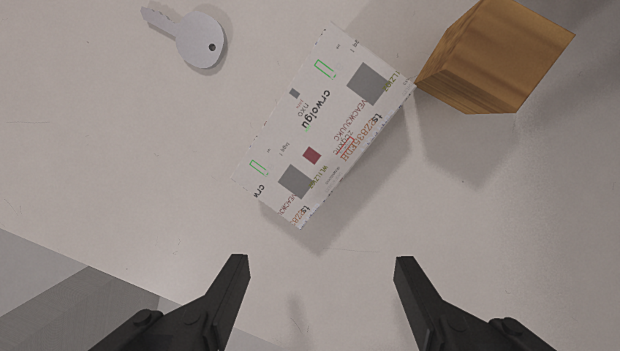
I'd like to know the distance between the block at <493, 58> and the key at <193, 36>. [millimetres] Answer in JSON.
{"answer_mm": 142}
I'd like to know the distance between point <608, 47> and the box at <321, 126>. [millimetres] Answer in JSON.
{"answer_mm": 138}
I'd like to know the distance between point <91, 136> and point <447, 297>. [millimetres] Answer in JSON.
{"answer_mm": 254}
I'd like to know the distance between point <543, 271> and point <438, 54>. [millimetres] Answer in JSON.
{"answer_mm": 139}
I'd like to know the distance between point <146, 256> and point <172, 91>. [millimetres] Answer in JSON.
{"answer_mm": 121}
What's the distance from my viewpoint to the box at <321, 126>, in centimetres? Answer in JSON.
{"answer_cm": 10.7}
